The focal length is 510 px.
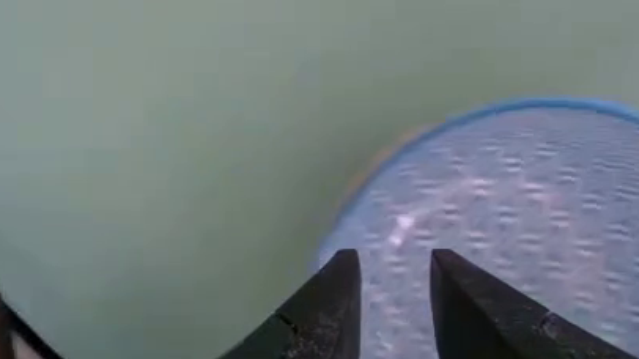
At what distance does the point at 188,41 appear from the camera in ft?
0.497

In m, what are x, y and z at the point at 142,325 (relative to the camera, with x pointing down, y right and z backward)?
(0.046, -0.056, -0.165)

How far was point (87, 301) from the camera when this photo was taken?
16.2cm

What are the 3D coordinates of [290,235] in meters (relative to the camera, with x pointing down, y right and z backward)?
(0.018, -0.009, -0.166)

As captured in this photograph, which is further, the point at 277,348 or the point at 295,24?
the point at 295,24

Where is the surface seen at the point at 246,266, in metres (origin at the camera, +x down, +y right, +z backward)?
(0.028, -0.023, -0.166)

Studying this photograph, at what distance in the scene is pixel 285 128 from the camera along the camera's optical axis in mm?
158

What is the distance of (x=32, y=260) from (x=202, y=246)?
51 millimetres

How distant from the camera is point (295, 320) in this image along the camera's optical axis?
0.239ft

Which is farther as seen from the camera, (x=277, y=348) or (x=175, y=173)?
(x=175, y=173)

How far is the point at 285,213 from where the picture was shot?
0.164 m

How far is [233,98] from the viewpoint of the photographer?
0.509ft

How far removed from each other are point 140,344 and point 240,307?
0.033 metres

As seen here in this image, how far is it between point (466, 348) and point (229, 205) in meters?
0.099

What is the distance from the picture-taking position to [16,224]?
15.7cm

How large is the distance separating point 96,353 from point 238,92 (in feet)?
0.309

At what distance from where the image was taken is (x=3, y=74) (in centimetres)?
14.9

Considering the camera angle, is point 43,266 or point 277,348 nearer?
point 277,348

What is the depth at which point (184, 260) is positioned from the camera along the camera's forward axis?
163mm

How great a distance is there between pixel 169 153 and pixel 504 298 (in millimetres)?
111
